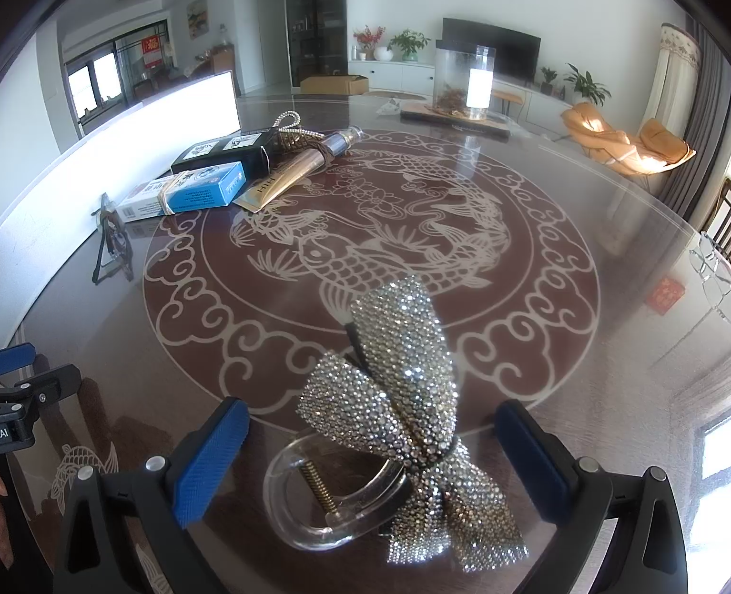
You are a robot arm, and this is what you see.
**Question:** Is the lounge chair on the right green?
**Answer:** No, it's orange-tan.

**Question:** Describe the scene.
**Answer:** A gripper is over a shiny dark table decorated with a pale fish and scroll design, with a sparkly bow and a clear ring between its jaws. Small boxes, a tube and other items lie further back on the table. Behind it is a bright living room with a television, plants and a chair.

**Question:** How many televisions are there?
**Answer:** One.

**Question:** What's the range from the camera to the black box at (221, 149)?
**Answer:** I'd say 8.9 in.

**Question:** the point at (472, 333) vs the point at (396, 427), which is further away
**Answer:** The point at (472, 333) is further away.

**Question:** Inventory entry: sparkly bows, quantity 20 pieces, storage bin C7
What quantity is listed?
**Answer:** 20 pieces.

